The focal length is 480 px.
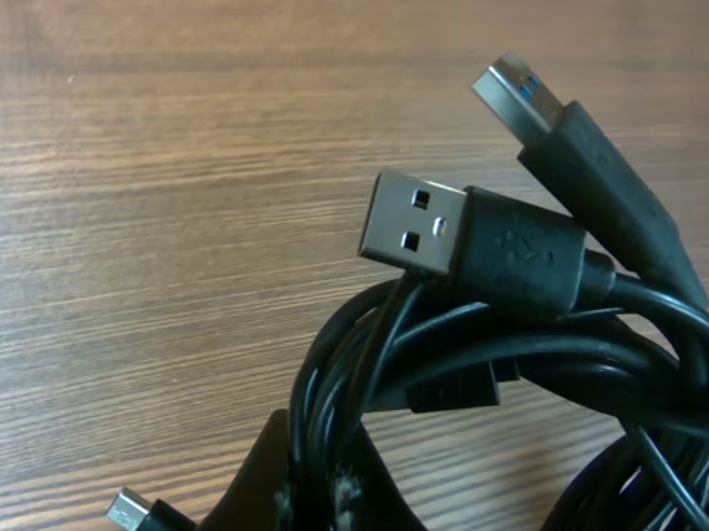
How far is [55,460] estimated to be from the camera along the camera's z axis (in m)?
0.196

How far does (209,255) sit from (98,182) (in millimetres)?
58

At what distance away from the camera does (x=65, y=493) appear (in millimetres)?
197

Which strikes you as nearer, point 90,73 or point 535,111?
point 535,111

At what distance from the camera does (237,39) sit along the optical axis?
0.733 ft

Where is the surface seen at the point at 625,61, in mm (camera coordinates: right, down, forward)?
(169, -128, 310)

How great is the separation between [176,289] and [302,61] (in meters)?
0.127

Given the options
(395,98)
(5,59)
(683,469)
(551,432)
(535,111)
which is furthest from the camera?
(551,432)

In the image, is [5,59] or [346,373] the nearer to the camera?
[346,373]

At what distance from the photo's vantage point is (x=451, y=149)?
0.265 metres

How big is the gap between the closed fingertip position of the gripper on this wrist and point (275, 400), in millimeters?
143

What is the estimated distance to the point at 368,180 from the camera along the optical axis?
0.813ft

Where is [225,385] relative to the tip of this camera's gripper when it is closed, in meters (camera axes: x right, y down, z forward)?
(-0.053, 0.023, 0.127)

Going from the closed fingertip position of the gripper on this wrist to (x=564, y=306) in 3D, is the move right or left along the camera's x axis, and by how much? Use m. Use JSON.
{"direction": "right", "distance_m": 0.045}

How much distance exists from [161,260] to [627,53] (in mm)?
305

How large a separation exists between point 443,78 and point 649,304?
0.204 meters

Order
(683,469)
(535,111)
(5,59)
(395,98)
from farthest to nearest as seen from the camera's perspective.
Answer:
(395,98) > (5,59) > (683,469) > (535,111)

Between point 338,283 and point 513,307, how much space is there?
0.159m

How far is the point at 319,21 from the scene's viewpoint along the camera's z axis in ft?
0.781

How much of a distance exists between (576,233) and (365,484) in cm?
5.6

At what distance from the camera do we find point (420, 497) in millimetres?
260

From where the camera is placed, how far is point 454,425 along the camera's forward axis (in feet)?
0.876

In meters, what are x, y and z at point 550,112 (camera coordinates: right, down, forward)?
(0.033, -0.026, 0.083)

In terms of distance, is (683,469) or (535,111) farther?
(683,469)

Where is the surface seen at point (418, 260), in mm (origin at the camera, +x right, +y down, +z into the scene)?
(11, -1, 85)

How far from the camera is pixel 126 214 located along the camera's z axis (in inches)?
8.11

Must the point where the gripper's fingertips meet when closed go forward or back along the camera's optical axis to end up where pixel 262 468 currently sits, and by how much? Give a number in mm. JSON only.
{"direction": "back", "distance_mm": 27}
